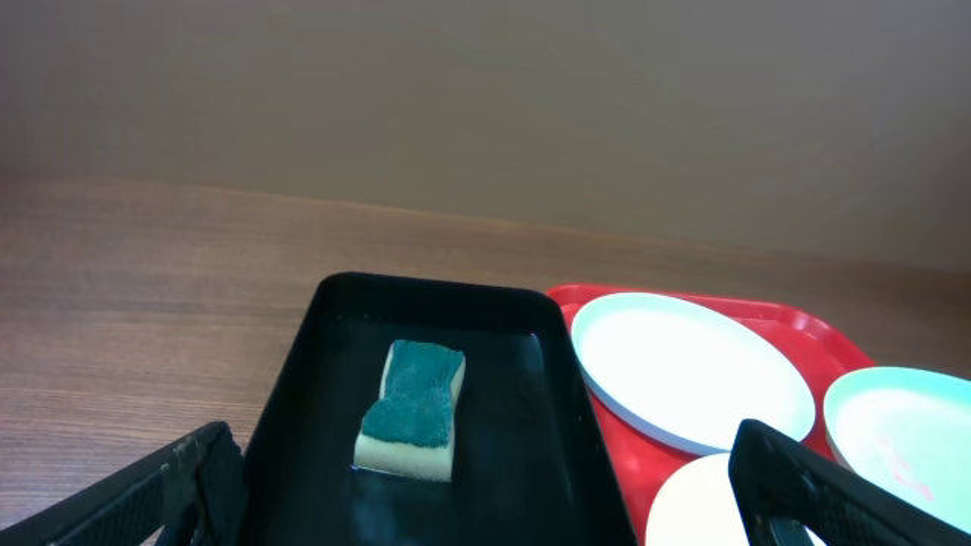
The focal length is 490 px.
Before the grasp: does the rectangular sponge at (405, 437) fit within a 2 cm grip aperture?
No
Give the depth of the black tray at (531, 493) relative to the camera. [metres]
0.283 m
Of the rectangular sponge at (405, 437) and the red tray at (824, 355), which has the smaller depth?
The rectangular sponge
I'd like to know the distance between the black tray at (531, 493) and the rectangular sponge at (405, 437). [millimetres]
81 mm
